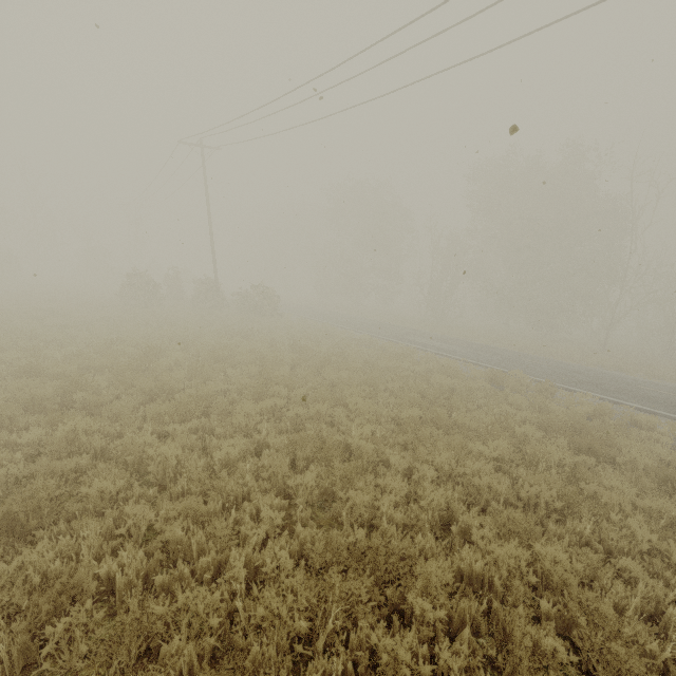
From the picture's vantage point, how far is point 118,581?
350 centimetres

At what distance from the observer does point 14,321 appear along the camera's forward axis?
47.7 ft

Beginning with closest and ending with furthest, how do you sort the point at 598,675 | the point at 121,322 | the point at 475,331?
the point at 598,675, the point at 121,322, the point at 475,331

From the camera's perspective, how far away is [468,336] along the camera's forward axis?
27.7 metres

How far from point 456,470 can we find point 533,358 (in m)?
16.1

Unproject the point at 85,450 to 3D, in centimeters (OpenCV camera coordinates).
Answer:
(-444, 197, 593)

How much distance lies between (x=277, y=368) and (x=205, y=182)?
1849 centimetres

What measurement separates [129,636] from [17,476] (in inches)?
161

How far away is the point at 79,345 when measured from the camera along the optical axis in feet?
40.4

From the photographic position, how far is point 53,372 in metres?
9.02

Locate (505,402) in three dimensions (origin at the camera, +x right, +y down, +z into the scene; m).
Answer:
(5.34, 2.07, 10.79)

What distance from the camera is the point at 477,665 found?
3098 mm

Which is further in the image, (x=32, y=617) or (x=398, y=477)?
(x=398, y=477)

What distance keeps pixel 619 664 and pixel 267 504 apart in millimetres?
4116

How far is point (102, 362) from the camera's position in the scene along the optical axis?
10.2 m

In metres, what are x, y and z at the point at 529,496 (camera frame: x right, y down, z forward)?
(3.19, 2.65, 5.63)

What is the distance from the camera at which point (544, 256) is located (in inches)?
1193

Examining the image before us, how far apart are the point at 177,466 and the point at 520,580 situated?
5.42 metres

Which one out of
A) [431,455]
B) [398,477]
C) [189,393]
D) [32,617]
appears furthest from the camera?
[189,393]

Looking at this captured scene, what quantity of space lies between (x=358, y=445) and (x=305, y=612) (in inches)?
131

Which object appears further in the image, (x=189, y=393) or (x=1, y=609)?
(x=189, y=393)

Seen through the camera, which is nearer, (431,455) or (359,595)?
(359,595)
